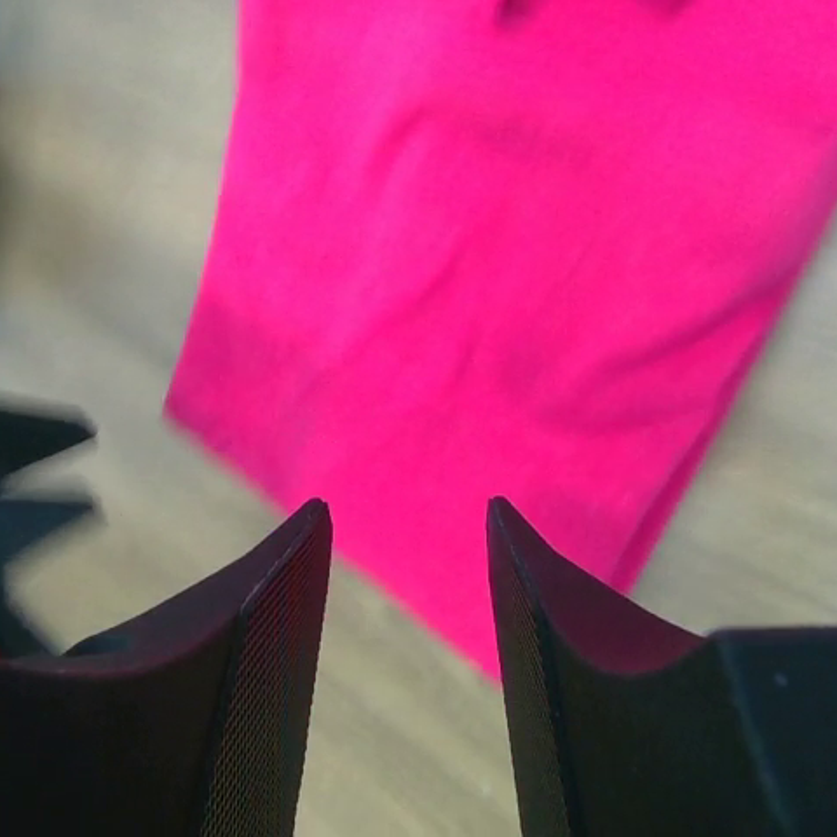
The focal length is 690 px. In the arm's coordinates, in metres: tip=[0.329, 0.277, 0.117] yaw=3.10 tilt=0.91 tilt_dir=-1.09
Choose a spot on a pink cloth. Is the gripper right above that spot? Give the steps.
Pink cloth: at (518, 231)
Spot straight below the gripper: (569, 450)
Gap right in the image ≈ -0.016 m
Gap up in the image ≈ 0.071 m
Image right, in the arm's axes = (cos(yaw), sin(yaw)) = (cos(3.10), sin(3.10)) = (-0.999, 0.042)
Image up, in the arm's axes = (-sin(yaw), cos(yaw)) = (-0.042, -0.999)
Move = gap right × image right + gap up × image up = -0.016 × (-0.999, 0.042) + 0.071 × (-0.042, -0.999) = (0.013, -0.072) m
Target = tip + move = (0.329, 0.277) + (0.013, -0.072) = (0.342, 0.205) m
Distance to move = √(0.013² + (-0.072)²) = 0.073 m
Lined up (within 0.02 m)? 0.073 ≥ 0.02, so no
